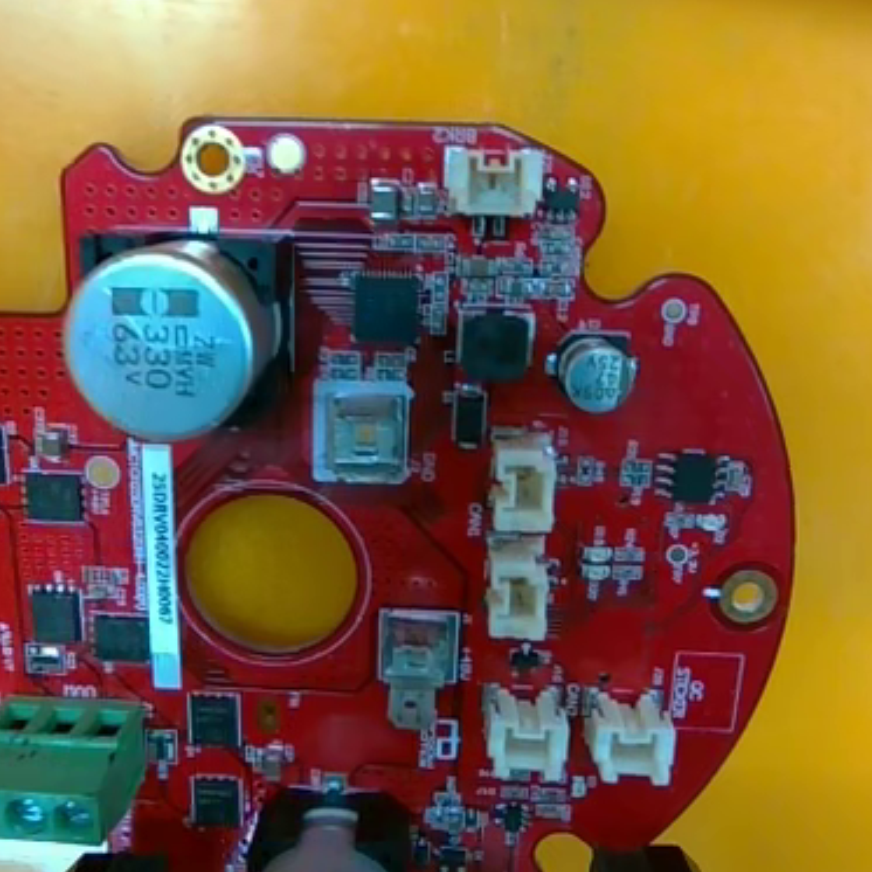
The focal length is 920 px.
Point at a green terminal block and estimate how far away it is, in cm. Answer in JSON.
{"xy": [50, 772], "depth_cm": 9.2}
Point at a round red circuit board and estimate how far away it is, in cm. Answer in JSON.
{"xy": [356, 538], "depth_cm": 9.5}
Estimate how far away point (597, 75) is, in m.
0.10
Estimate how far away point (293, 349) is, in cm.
9.0
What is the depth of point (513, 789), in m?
0.10
